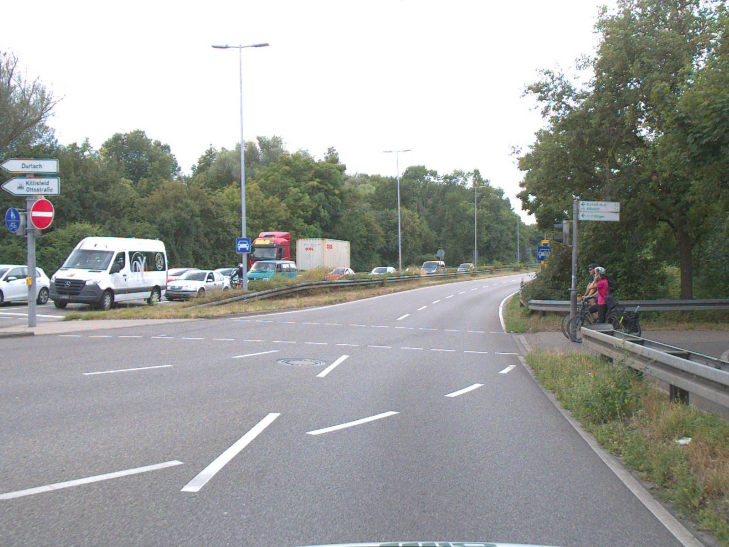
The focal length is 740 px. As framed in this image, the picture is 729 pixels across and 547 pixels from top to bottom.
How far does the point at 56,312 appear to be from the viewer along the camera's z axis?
2599 cm

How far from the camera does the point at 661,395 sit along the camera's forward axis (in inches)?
338

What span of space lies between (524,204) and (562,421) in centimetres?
3578

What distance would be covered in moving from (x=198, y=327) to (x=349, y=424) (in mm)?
12583

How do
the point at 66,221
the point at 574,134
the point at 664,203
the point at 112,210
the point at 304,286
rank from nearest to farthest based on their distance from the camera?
the point at 574,134 → the point at 664,203 → the point at 304,286 → the point at 66,221 → the point at 112,210

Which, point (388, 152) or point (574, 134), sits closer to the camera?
point (574, 134)

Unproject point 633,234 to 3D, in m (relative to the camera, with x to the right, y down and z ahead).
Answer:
(8.75, -1.20, 23.57)

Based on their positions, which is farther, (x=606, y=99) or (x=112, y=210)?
(x=112, y=210)

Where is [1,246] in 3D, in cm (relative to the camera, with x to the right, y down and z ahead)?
(-2296, -164, 4771)

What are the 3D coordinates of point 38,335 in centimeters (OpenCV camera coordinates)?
(-737, 133, 1705)

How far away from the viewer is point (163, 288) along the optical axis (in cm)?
3144

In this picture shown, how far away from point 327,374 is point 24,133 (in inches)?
2060

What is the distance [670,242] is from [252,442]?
809 inches

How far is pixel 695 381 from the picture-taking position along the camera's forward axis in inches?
277

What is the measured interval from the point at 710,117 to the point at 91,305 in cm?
2151

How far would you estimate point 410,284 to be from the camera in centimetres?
5316

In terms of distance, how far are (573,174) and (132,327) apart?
13.6 m

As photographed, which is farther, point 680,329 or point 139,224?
point 139,224

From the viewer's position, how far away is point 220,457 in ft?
20.1

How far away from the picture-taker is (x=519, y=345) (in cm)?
1750

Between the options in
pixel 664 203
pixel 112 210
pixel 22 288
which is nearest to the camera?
pixel 664 203

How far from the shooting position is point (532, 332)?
68.4 feet

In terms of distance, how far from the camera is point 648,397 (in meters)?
8.55
